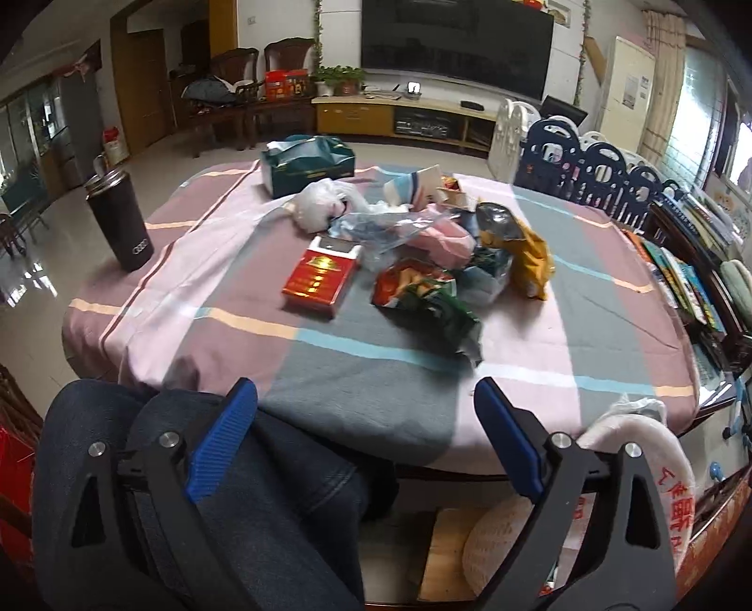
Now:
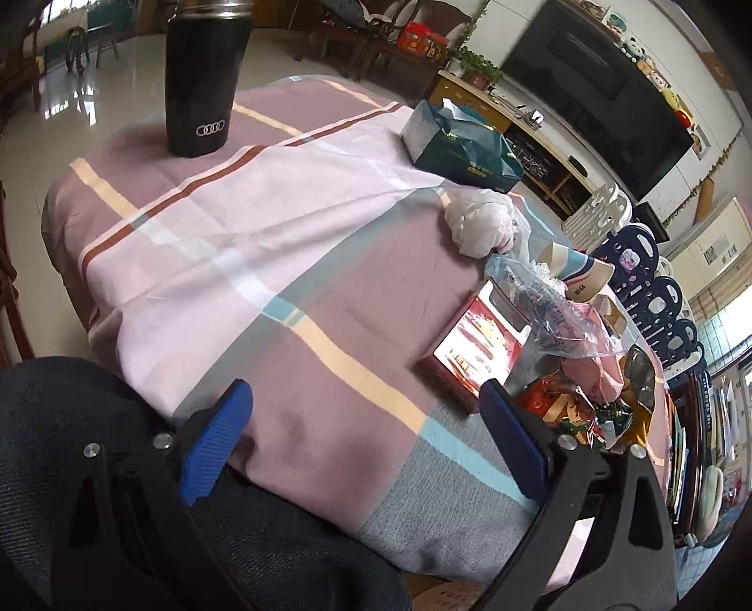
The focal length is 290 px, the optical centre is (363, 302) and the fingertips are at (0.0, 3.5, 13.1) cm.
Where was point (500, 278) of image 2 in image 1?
[338, 230]
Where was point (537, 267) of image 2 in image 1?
[374, 206]
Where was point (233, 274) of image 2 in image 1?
[173, 306]
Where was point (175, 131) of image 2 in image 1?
[122, 258]
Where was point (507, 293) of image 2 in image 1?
[343, 236]
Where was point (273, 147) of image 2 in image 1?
[181, 238]
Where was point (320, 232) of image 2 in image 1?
[212, 266]
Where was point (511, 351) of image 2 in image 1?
[344, 266]
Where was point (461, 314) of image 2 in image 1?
[299, 264]
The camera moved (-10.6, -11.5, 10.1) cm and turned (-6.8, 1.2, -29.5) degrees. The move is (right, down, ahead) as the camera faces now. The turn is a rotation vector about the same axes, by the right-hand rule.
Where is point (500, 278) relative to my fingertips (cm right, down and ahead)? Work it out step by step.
Match in image 1: (338, 230)
Lens distortion: too large to triangulate
Depth by eye: about 24.2 cm
Right of the camera: about 12.5 cm
Down from the camera: about -2.2 cm
From the fingertips = (right, down, depth) - fingertips = (12.5, -2.2, 24.2) - (0.0, 3.5, 13.1) = (12.5, -5.7, 11.1) cm
Is that point where the fingertips would close? no
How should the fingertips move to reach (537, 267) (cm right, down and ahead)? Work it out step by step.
Match in image 1: (374, 206)
Lens distortion: too large to triangulate
Depth by eye: about 26.8 cm
Right of the camera: about 18.7 cm
Down from the camera: about -3.7 cm
From the fingertips = (right, down, depth) - fingertips = (18.7, -3.7, 26.8) - (0.0, 3.5, 13.1) = (18.7, -7.2, 13.7) cm
Is that point where the fingertips would close? no
